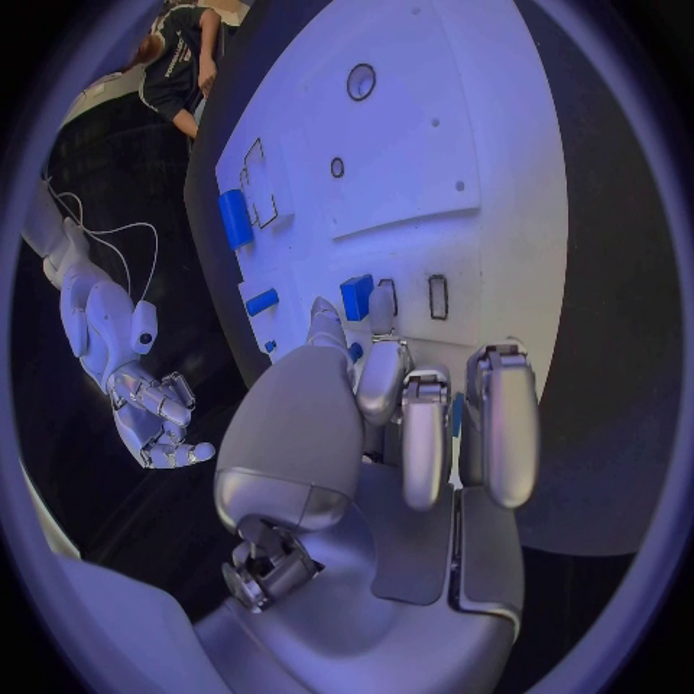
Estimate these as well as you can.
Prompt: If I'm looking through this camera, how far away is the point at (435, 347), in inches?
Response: About 5.5in.

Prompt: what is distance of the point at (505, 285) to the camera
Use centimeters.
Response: 9.4cm from the camera.

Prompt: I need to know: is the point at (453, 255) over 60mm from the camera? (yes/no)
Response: Yes

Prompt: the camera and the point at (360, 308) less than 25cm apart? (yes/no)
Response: Yes

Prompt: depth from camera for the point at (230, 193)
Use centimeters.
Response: 18.8cm or so.

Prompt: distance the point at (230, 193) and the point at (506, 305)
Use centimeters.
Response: 29.1cm or so.

